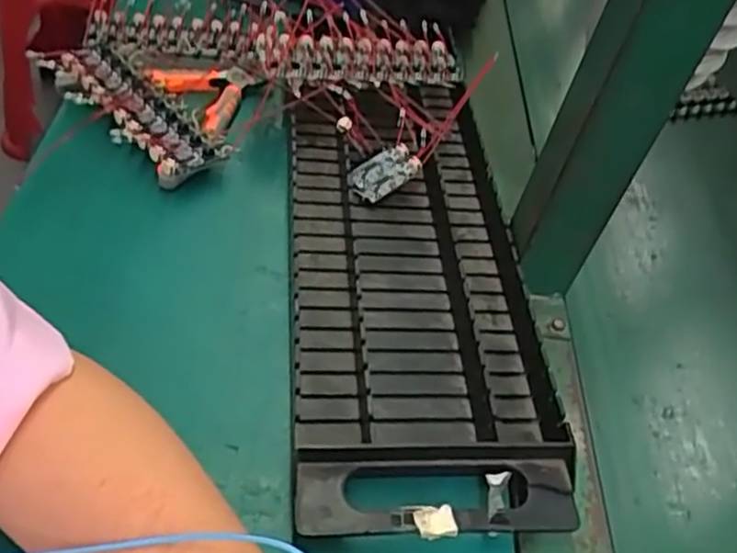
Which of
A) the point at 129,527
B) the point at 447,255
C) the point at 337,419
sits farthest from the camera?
the point at 447,255

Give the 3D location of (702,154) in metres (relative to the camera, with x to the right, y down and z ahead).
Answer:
(0.279, -0.102, 0.607)

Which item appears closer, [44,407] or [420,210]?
[44,407]

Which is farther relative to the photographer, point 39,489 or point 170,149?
point 170,149

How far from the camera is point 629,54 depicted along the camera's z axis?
317 mm

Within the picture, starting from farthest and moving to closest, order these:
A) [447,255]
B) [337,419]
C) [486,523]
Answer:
[447,255]
[337,419]
[486,523]

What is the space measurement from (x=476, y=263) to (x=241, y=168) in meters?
0.18

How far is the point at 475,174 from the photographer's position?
52.5 cm

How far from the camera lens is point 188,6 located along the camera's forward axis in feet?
2.15

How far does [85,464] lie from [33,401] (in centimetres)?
3.6

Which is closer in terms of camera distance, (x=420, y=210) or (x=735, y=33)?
(x=735, y=33)

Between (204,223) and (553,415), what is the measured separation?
9.92 inches

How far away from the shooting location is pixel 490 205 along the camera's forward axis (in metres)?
0.49

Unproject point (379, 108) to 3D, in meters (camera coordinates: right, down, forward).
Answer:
(0.008, -0.131, 0.567)

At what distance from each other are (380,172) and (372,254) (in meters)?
0.07

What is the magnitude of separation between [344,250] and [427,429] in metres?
0.14

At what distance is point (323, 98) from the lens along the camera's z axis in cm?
52.3

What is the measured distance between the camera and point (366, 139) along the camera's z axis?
545mm

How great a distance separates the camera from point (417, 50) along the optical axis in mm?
574

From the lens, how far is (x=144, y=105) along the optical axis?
1.724 feet

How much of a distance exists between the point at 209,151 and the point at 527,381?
0.847 feet

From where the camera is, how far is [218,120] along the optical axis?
1.746 feet

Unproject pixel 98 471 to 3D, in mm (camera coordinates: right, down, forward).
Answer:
(-97, 70, 262)
